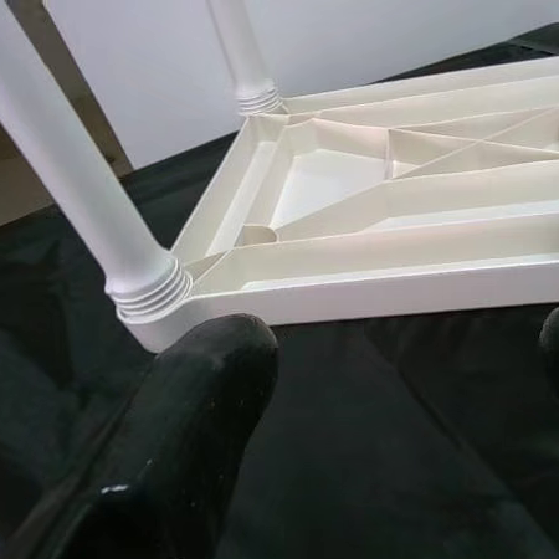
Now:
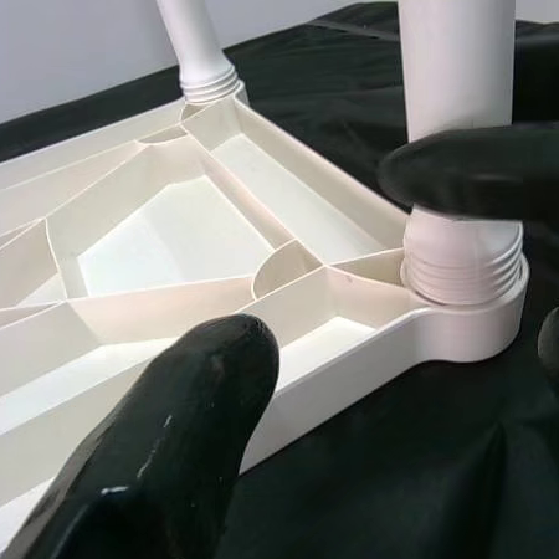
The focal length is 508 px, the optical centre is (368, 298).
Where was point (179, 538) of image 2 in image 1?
on the gripper
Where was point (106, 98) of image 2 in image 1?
hidden
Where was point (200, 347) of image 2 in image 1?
on the gripper
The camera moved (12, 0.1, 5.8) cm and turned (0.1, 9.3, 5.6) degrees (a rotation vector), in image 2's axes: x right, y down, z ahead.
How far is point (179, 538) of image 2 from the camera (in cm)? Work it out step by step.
Same point in image 1: it moves with the camera, so can't triangulate
Depth by eye ≈ 6.2 cm
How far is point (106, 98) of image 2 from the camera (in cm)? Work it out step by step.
Same point in image 1: hidden, so can't triangulate
Depth by eye ≈ 49.0 cm
